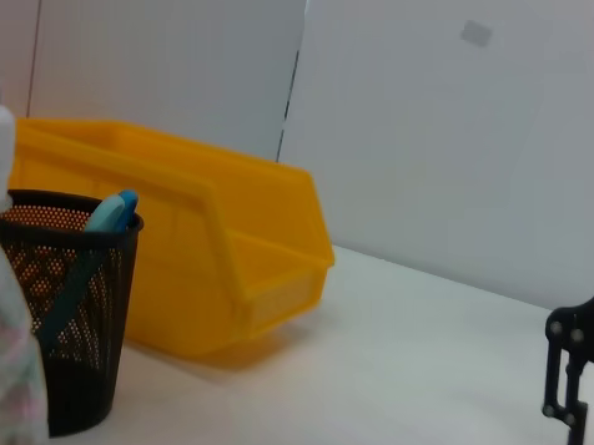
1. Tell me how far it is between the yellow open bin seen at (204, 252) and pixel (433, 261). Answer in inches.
18.1 in
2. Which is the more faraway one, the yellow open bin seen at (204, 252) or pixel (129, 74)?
pixel (129, 74)
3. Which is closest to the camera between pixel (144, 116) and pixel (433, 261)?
It's pixel (144, 116).
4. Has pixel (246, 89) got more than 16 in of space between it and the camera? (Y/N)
Y
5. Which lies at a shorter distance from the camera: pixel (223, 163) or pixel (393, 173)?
Pixel (223, 163) is the nearer one.
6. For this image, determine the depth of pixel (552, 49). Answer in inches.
That's 31.1 in.
